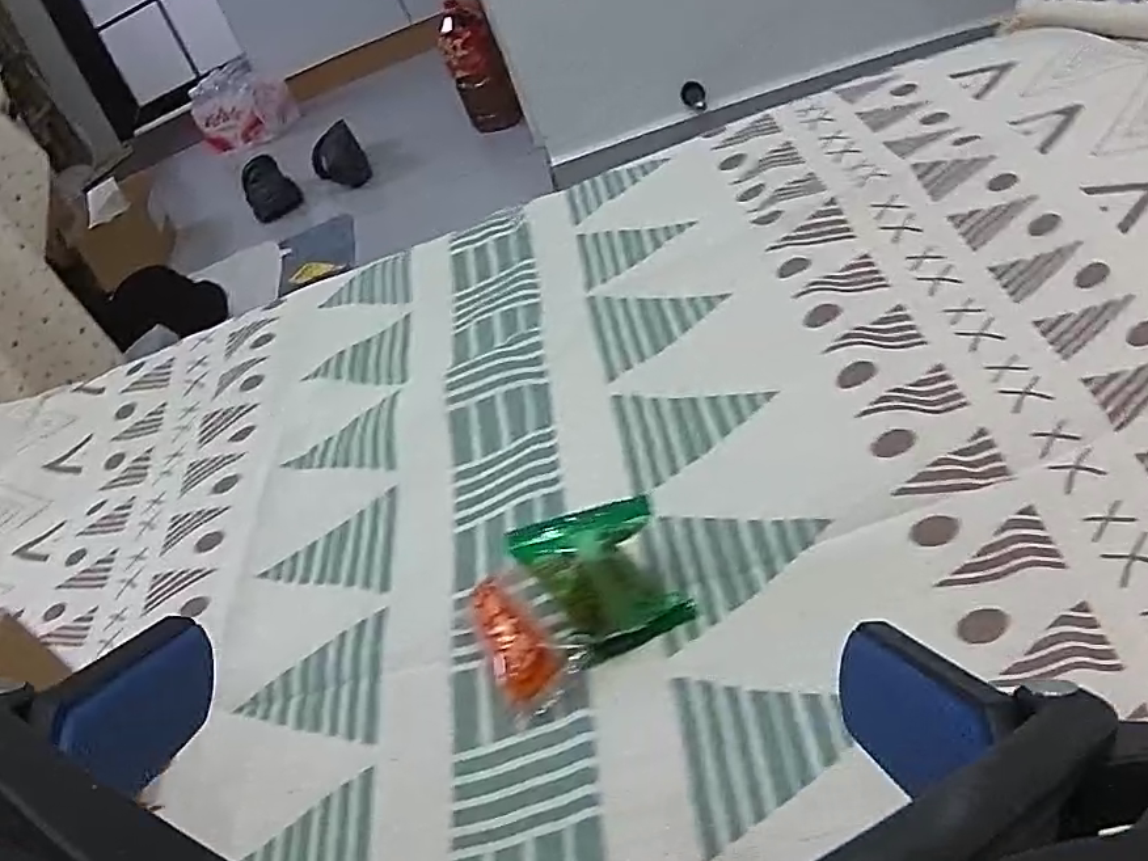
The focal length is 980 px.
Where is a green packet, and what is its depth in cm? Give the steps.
Pixel: (615, 606)
Edges: (573, 514), (631, 649)
Size in pixels = √((631 − 573)² + (649 − 514)²) = 147 px
Real size ≈ 5.4 cm
Distance = focal length × real size ÷ size in pixels = 980 × 5.4 ÷ 147 = 36.0 cm
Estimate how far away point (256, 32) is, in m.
2.591
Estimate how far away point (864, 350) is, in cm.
40.6
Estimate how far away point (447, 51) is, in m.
1.862
